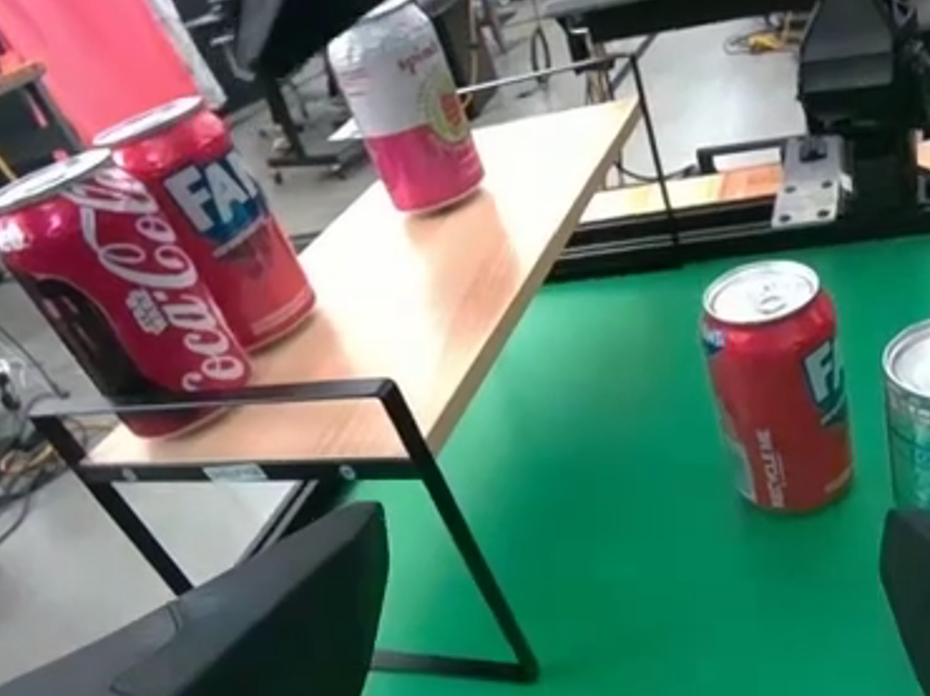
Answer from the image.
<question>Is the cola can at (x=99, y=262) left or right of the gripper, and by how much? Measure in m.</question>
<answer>The arm's lateral step to align the jaws with the cola can at (x=99, y=262) is 0.203 m left.</answer>
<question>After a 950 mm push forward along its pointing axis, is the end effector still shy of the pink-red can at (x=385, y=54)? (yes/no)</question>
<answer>no</answer>
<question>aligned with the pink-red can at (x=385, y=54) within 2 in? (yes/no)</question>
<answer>no</answer>
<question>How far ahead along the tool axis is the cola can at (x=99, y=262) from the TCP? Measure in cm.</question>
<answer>The approach-axis offset between the TCP and the cola can at (x=99, y=262) is 23.6 cm.</answer>
